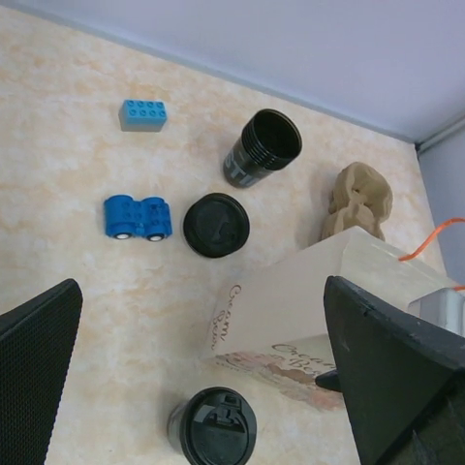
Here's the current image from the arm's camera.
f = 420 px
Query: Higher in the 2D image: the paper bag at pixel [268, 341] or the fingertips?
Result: The fingertips are higher in the 2D image.
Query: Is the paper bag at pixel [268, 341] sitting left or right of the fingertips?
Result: Right, judging by the image.
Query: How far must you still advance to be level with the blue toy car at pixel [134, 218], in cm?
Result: Something like 30.0 cm.
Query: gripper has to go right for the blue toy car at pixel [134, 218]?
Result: No
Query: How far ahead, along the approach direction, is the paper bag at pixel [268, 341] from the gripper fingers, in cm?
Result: About 11.3 cm, forward only.
